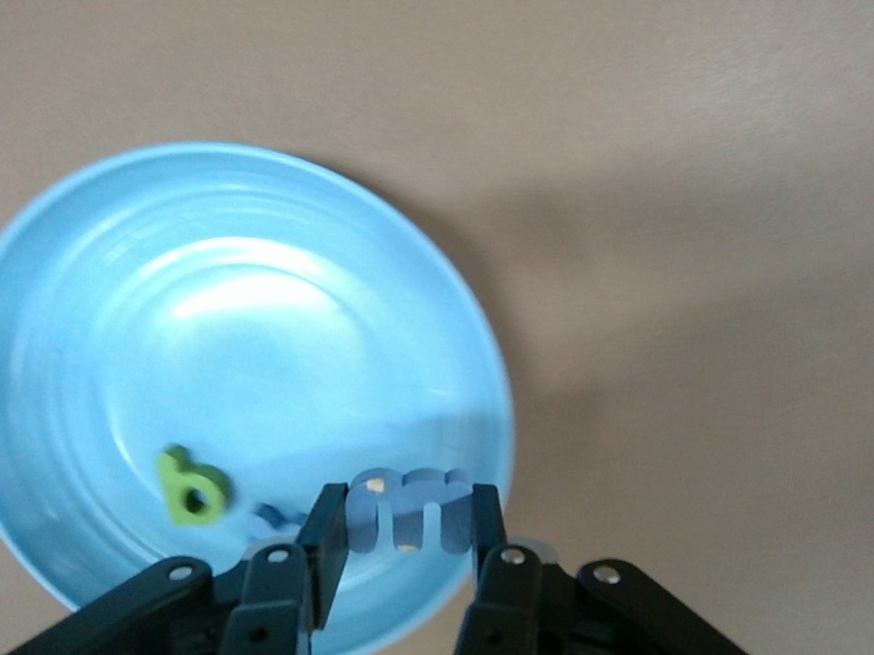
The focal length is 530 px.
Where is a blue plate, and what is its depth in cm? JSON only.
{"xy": [223, 300], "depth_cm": 19.9}
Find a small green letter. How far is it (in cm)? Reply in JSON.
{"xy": [195, 487], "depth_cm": 20.7}
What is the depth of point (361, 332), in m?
0.20
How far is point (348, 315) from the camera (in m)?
0.20
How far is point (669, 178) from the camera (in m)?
0.19
